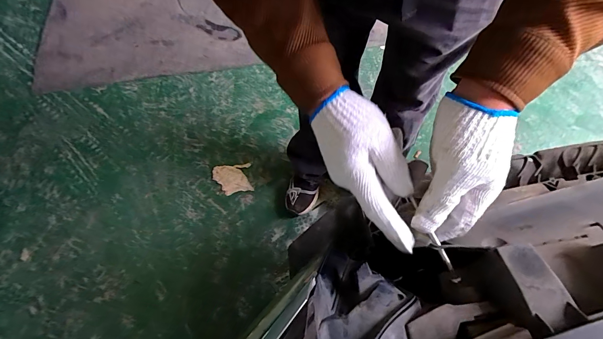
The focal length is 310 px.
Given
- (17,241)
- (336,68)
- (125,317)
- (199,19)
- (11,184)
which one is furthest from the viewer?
(199,19)

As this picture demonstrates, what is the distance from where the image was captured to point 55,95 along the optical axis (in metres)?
1.25

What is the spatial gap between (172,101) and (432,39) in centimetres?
104.4

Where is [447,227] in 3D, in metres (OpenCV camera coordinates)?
(0.142, 0.056, 0.303)

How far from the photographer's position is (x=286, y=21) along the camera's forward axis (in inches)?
13.18

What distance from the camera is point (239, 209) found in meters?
1.05

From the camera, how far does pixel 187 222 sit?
40.97 inches

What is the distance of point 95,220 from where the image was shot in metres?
1.05

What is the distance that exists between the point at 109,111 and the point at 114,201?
397 mm

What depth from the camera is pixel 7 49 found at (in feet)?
4.40

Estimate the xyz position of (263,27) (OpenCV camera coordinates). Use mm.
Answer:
(-41, -154, 338)

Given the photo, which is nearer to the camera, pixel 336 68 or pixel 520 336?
pixel 520 336

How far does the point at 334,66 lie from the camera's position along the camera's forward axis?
1.100ft

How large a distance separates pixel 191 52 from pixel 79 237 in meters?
0.84

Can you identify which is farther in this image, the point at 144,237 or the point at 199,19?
the point at 199,19

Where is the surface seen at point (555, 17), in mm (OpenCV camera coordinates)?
(204, -122, 250)

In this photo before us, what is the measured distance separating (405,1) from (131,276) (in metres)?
1.02

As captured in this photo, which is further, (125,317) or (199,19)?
(199,19)

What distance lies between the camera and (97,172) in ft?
3.67

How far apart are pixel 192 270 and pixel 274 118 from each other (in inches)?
24.26

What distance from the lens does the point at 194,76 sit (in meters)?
1.30

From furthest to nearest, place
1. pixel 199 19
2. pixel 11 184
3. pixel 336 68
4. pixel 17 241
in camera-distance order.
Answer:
pixel 199 19
pixel 11 184
pixel 17 241
pixel 336 68

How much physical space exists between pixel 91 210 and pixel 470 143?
1.18 meters
